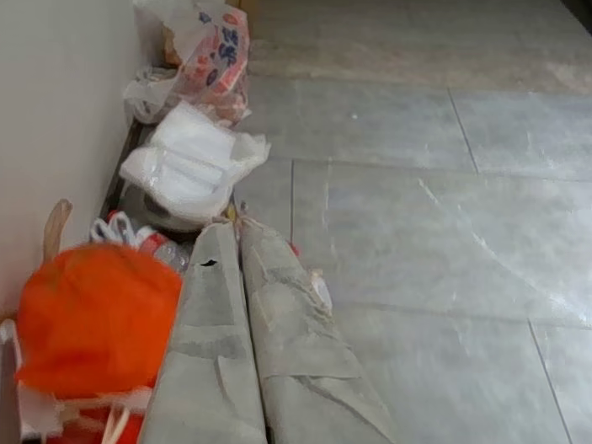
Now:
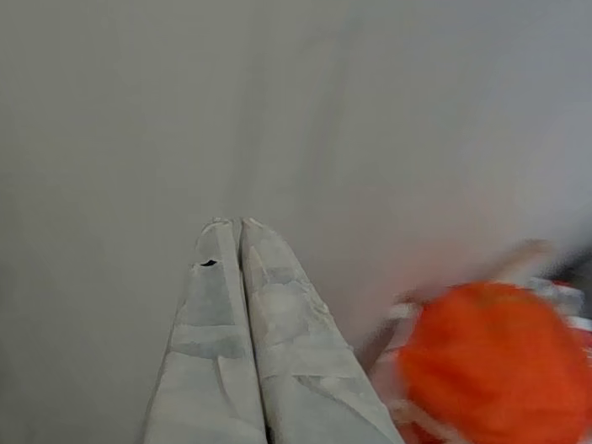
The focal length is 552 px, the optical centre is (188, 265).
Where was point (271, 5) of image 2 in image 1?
out of view
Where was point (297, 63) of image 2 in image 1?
out of view
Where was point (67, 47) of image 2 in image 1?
out of view
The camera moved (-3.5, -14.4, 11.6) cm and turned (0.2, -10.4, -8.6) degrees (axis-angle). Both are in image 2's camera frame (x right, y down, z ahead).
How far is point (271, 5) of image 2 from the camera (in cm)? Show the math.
In image 1: out of view, so can't triangulate
Depth ≈ 34.6 cm
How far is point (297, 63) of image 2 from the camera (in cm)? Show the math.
In image 1: out of view, so can't triangulate
Depth ≈ 38.4 cm
